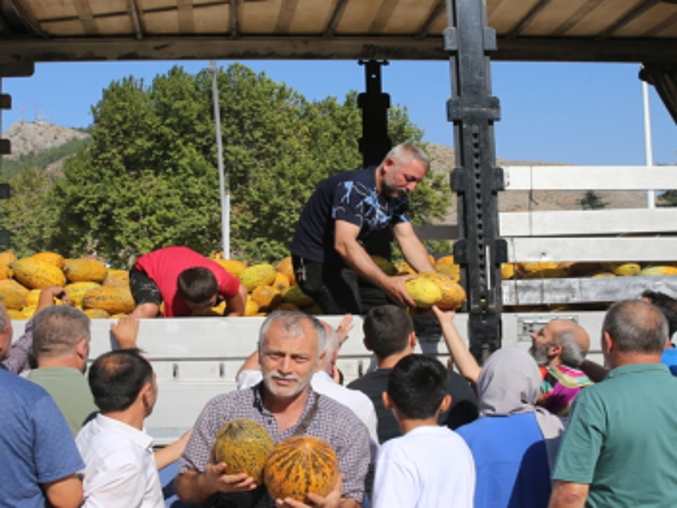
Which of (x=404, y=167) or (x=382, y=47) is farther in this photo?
(x=382, y=47)

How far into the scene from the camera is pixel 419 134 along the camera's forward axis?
5075 centimetres

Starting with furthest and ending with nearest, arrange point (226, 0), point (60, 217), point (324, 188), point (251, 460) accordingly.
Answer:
point (60, 217)
point (226, 0)
point (324, 188)
point (251, 460)

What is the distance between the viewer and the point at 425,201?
144 feet

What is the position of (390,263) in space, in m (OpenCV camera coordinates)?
(0.34, 0.06, 6.49)

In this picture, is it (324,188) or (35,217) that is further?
(35,217)

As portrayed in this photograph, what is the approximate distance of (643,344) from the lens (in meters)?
3.71

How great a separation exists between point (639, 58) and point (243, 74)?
42684 millimetres

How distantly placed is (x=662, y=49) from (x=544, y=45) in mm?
1067

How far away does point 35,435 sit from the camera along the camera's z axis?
123 inches

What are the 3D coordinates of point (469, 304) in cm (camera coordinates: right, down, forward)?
(70, 27, 521)

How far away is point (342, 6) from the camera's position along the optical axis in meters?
7.76

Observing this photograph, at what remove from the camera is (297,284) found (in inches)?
255

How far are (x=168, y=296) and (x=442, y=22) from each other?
13.1 feet

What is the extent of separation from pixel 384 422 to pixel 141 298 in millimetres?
1985

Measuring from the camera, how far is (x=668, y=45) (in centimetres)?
897

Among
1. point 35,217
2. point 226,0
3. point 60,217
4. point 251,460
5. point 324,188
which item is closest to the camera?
point 251,460

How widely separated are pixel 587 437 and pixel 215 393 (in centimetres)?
204

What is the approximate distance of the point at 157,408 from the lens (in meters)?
4.80

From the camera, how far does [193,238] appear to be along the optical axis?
145 ft

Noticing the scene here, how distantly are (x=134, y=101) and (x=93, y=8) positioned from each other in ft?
131

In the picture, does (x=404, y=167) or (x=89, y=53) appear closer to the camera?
(x=404, y=167)

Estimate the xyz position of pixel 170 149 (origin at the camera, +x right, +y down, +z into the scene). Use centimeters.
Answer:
(-832, -516, 4622)
